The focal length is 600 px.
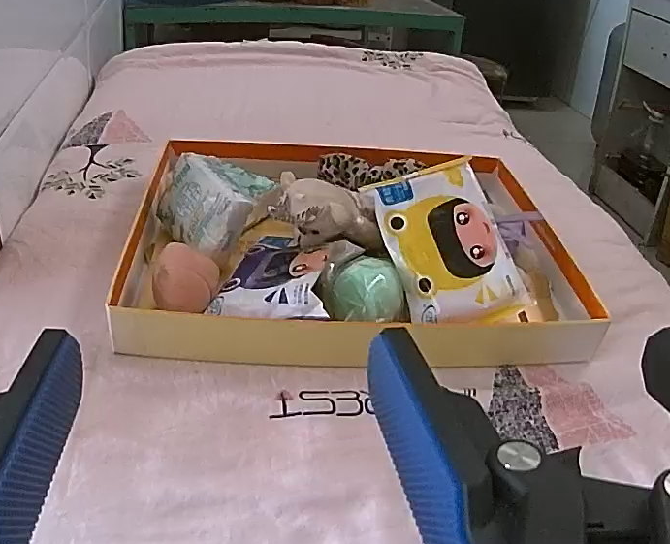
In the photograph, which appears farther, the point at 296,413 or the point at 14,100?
the point at 14,100

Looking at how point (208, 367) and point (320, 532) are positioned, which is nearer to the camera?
point (320, 532)

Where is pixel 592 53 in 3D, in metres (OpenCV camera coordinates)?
(1.205, -0.923, 2.389)

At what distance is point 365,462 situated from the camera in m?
0.284

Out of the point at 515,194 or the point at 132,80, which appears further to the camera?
the point at 132,80

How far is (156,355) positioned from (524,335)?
8.30 inches

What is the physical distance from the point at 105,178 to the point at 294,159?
165mm

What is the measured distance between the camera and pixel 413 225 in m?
0.362

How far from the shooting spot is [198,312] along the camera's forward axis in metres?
0.332

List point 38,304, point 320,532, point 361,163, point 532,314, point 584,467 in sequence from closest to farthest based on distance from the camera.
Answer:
point 320,532, point 584,467, point 38,304, point 532,314, point 361,163

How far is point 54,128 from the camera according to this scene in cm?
55.5

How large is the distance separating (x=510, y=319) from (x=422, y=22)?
1.166m

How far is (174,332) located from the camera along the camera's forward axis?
31.1 centimetres

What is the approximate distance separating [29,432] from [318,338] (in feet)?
0.791

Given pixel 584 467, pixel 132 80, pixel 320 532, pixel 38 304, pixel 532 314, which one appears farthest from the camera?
pixel 132 80

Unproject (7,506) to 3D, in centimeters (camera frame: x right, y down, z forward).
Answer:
(-4.5, 3.6, 7.1)

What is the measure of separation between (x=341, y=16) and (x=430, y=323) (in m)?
1.104

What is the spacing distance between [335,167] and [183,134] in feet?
0.681

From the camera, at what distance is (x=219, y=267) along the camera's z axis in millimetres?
379

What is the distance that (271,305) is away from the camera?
0.324 meters

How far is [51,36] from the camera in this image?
532 millimetres

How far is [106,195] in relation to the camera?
0.454 m

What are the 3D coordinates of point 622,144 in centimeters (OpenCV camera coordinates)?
(93.9, -37.1, 173.2)
